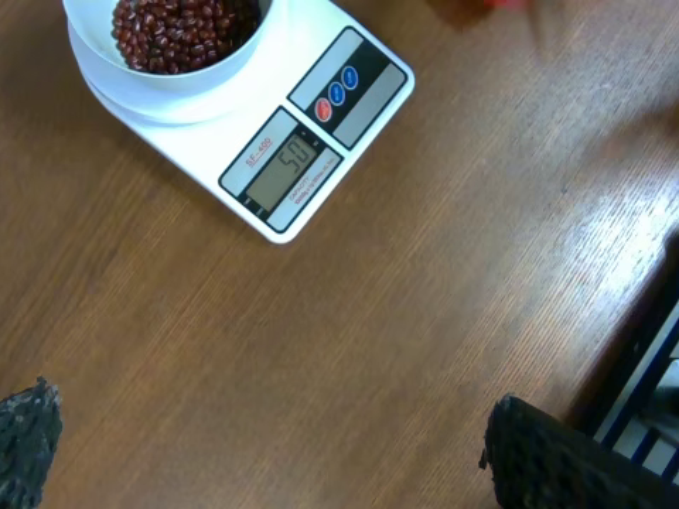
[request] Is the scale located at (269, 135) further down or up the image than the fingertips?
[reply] up
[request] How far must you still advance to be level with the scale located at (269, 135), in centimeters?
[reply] 23.8
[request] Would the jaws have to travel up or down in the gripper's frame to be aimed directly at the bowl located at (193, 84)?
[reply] up
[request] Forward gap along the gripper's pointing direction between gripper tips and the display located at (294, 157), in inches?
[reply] 9.2
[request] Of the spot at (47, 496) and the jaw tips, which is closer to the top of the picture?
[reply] the jaw tips
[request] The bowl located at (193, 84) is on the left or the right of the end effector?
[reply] left
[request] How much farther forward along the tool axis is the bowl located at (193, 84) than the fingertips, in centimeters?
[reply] 20.6
